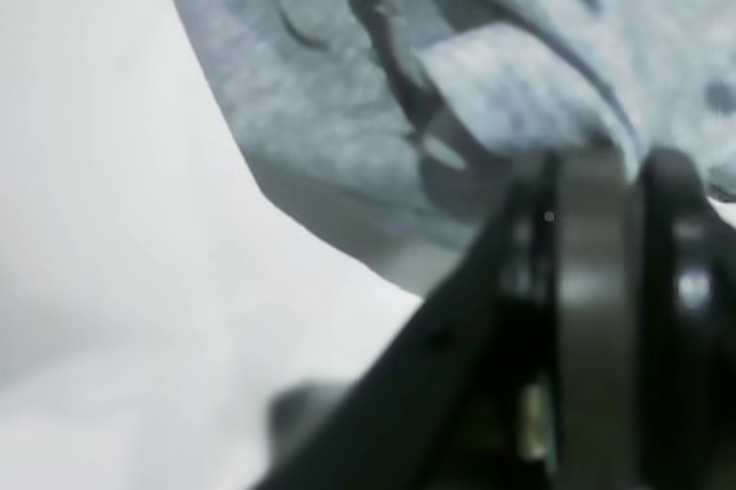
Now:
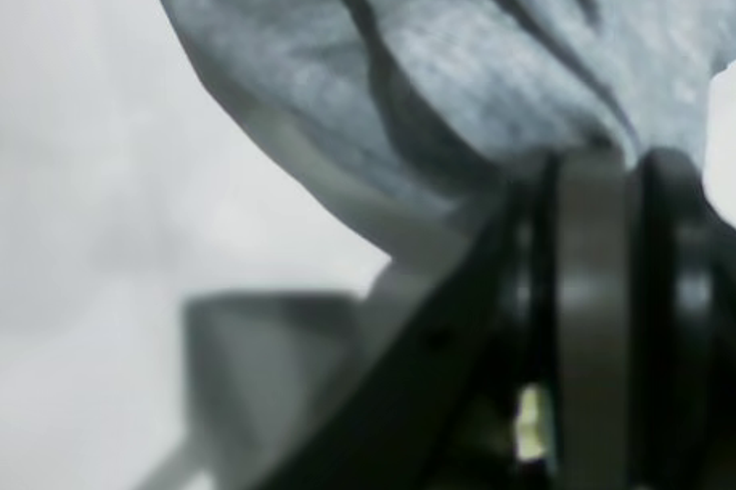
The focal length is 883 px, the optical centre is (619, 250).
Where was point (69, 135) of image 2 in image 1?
[198, 315]
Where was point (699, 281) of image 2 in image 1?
on the gripper
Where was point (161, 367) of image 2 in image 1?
out of view
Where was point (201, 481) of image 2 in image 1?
out of view
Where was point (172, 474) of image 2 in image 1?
out of view
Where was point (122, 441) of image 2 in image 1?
out of view
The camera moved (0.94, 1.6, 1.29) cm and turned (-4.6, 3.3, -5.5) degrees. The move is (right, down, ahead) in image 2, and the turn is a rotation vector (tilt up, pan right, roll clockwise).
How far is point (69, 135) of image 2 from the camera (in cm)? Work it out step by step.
Match in image 1: (198, 315)
Lens distortion: small
With the camera's turn undone = (198, 315) rotated by (4.6, -3.3, 5.5) degrees = (133, 201)
Shift in y = 201 − 135 = 66 px
Pixels from centre = 201 − 250 = -49 px
Depth = (focal length × move down − pixels from centre × move ahead) / shift = (883 × 1.6 − (-49) × 1.29) / 66 = (1412.8 − (-63.21)) / 66 = 1476.01 / 66 = 22.4 cm
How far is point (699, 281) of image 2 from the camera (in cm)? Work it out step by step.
Match in image 1: it moves with the camera, so can't triangulate
Depth by eye ≈ 9.5 cm
